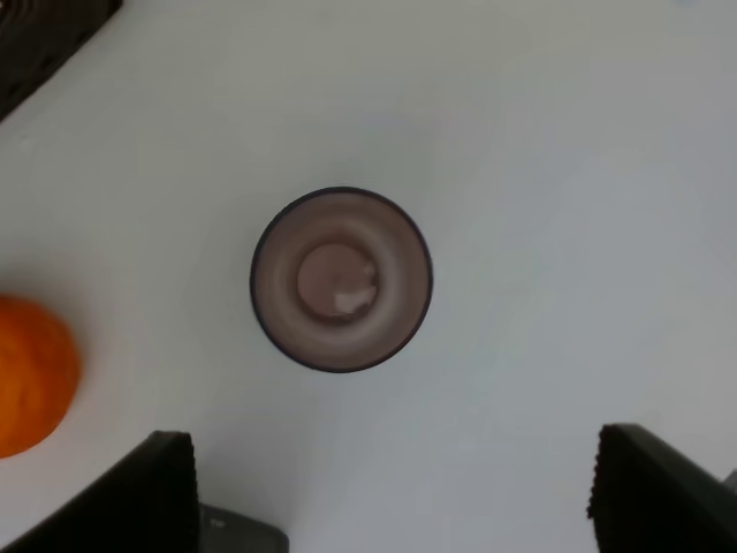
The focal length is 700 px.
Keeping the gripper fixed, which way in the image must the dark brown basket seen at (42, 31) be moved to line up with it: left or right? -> right
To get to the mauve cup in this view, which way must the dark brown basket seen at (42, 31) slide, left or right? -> right
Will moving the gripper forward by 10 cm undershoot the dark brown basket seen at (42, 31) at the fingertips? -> yes
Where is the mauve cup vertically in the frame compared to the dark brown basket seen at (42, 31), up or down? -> down
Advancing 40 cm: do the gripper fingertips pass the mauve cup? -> yes
